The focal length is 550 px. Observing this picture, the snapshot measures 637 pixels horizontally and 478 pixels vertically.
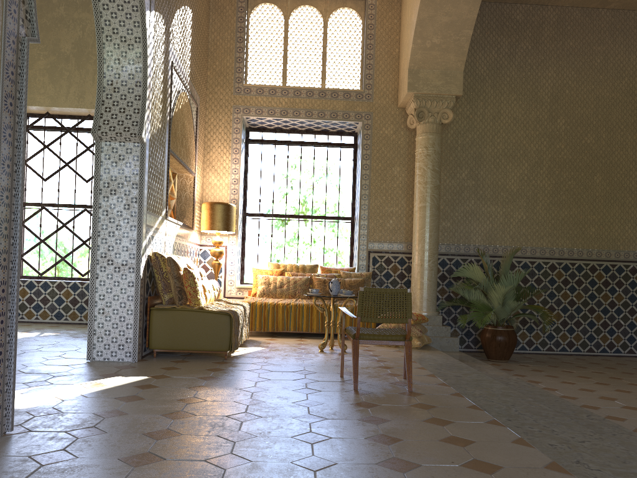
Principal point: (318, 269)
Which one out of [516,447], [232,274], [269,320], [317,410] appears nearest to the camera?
[516,447]

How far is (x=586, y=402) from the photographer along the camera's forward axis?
313 inches

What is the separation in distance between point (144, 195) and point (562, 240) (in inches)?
389

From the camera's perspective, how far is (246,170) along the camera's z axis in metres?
13.8

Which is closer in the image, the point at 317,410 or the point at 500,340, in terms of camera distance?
the point at 317,410

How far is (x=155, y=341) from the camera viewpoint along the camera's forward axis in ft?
26.8

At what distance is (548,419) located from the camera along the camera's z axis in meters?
5.37

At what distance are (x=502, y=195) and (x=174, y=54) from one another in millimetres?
7994

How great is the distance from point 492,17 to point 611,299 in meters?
7.30

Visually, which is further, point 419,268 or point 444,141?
point 444,141

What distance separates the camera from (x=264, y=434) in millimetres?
4519

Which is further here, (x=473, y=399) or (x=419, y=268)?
(x=419, y=268)

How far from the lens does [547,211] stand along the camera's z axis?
13.1 meters

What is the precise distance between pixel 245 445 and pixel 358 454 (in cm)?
86

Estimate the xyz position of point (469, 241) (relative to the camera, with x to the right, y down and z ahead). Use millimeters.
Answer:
(3590, -678, 13053)

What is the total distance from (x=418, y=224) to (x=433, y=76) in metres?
3.22

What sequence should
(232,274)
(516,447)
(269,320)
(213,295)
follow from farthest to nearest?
(232,274) → (269,320) → (213,295) → (516,447)

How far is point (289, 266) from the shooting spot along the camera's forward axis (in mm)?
12630

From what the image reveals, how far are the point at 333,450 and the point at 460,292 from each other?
8.04m

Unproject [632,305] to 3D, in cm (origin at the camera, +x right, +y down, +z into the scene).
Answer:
(754, 87, 1322)

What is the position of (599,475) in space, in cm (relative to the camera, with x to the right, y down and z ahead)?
(195, 143, 383)

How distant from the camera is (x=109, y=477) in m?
3.48

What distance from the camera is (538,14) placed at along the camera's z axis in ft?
43.3
